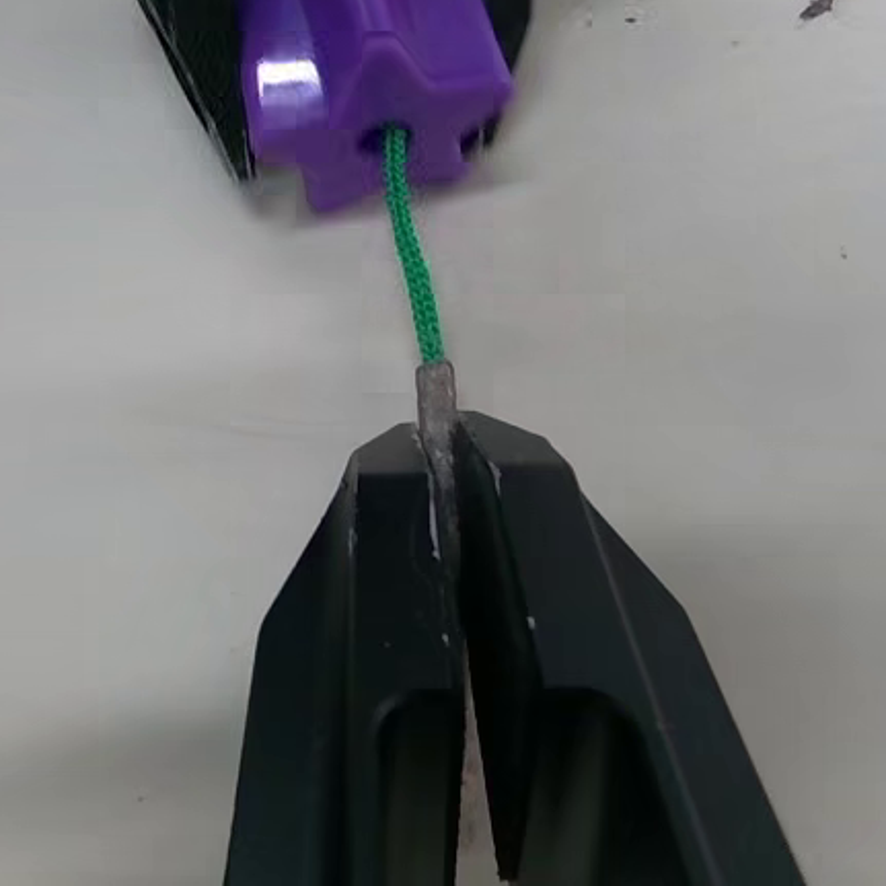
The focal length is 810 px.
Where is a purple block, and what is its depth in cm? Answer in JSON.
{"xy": [368, 33], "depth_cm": 9.0}
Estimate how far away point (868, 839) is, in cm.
8.2
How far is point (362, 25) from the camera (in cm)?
9.1
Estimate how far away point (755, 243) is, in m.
0.11
